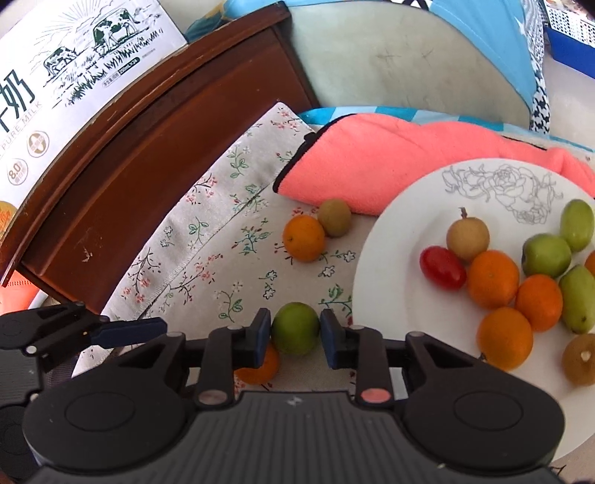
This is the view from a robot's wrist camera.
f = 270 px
How much more distant from the viewpoint is the spot at (x=104, y=204) than the spot at (x=443, y=251)? Roughly is fine.
About 0.11 m.
The spot at (x=127, y=335) — depth? Roughly is fine.
Close to 0.16 m.
From this vantage point, how far off is the spot at (x=228, y=164)? Roughly is fine.
Around 0.30 m.
camera to the spot at (x=64, y=229) distance pls
Roughly is fine.
Approximately 0.22 m.
What is the distance between the camera and the spot at (x=218, y=65)? Roughly is fine.
Around 0.27 m.
need distance the spot at (x=153, y=106) to the spot at (x=64, y=229)
Roughly is fine.
~0.16 m
